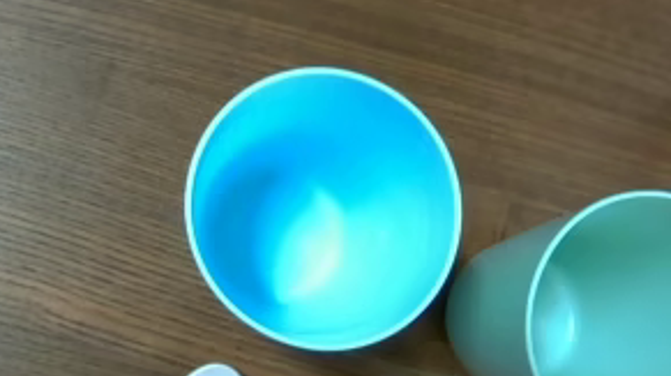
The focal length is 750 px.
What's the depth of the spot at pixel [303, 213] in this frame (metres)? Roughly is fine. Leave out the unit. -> 0.29
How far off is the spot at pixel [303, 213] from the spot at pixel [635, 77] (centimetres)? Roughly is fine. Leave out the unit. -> 15
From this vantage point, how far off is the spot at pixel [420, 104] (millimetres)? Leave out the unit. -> 308
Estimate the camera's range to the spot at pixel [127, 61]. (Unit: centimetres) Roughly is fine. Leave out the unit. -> 28
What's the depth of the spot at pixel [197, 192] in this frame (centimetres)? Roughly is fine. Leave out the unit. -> 21
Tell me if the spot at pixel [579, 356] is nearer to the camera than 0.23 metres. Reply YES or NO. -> NO
